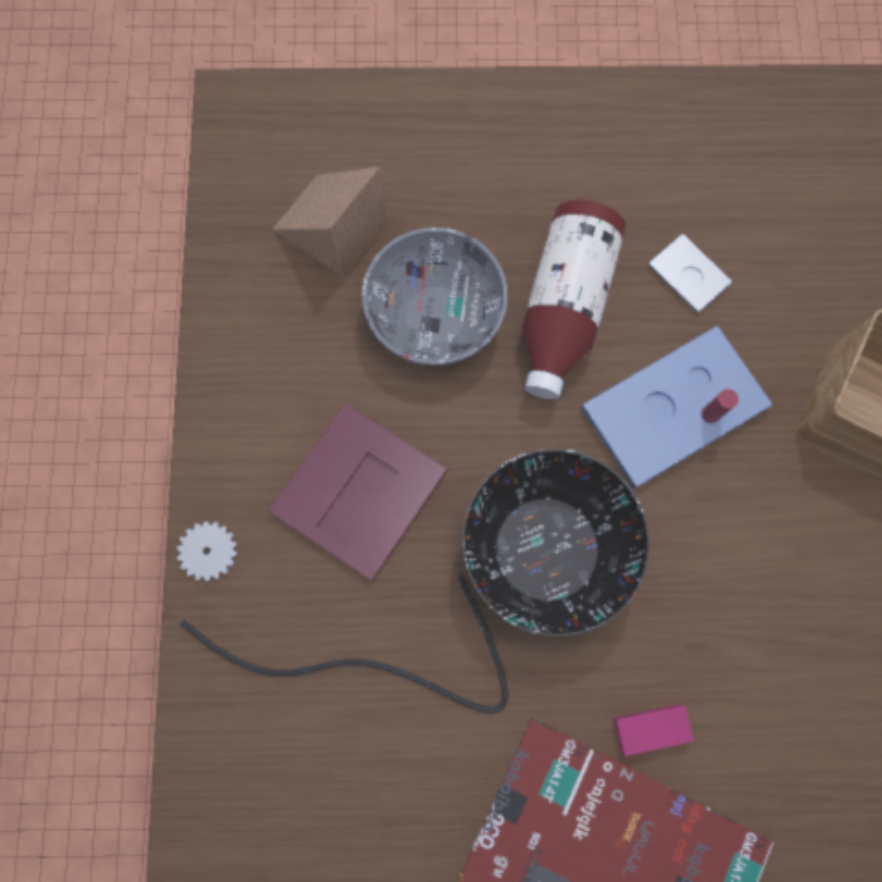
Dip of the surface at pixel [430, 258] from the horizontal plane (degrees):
51°
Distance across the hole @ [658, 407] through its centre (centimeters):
2.9 centimeters
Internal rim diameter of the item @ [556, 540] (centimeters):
14.4 centimeters
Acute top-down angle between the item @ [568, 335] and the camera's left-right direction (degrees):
74°
